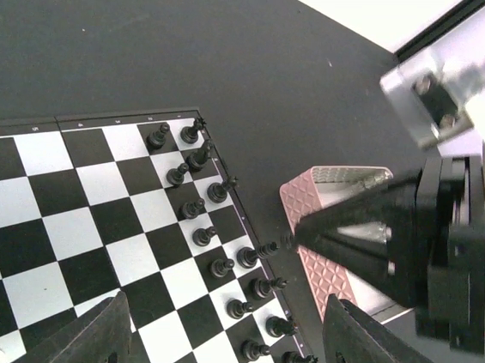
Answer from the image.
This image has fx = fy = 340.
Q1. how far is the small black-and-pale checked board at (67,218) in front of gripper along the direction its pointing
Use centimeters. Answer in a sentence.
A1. The approach depth from the fingertips to the small black-and-pale checked board at (67,218) is about 13.1 cm.

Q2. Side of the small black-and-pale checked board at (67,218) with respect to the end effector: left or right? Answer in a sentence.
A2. Measured against the claw, the small black-and-pale checked board at (67,218) lies left.

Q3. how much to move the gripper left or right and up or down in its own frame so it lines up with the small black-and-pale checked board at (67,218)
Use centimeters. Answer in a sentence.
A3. The gripper should go 11.3 cm to the left and 4.1 cm down.

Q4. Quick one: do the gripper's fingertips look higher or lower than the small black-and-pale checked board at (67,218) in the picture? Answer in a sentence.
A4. In the picture, the gripper's fingertips appear lower than the small black-and-pale checked board at (67,218).

